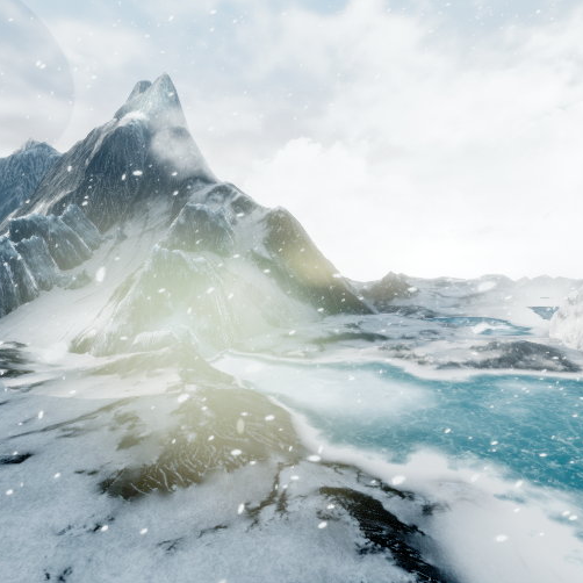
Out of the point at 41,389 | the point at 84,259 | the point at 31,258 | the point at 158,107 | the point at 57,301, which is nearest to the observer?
the point at 41,389

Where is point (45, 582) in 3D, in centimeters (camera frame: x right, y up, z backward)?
(-298, -352, -463)

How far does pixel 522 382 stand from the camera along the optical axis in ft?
44.3

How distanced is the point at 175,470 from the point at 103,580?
226 centimetres

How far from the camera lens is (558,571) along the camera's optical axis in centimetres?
502

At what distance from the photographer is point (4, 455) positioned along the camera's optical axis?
7534mm

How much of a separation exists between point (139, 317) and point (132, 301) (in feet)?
3.78

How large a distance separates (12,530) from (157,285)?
57.3 feet

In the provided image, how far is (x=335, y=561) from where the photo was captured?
4.76m

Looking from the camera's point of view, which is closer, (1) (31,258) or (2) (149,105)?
(1) (31,258)

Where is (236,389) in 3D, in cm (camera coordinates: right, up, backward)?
(-165, -290, -1118)

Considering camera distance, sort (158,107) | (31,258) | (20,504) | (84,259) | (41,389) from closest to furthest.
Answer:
(20,504) < (41,389) < (31,258) < (84,259) < (158,107)

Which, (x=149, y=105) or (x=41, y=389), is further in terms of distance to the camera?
(x=149, y=105)

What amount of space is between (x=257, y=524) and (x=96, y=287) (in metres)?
25.5

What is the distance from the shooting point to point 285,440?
27.4 feet

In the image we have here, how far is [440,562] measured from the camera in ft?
16.4

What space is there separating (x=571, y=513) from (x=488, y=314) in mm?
27908

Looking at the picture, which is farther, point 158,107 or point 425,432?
point 158,107

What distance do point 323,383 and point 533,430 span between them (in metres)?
6.91

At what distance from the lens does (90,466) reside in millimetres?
7130

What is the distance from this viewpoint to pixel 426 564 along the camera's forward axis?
4.87 m

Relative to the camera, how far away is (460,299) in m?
42.1

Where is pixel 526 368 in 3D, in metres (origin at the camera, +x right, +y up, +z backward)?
(8.95, -2.92, -14.35)
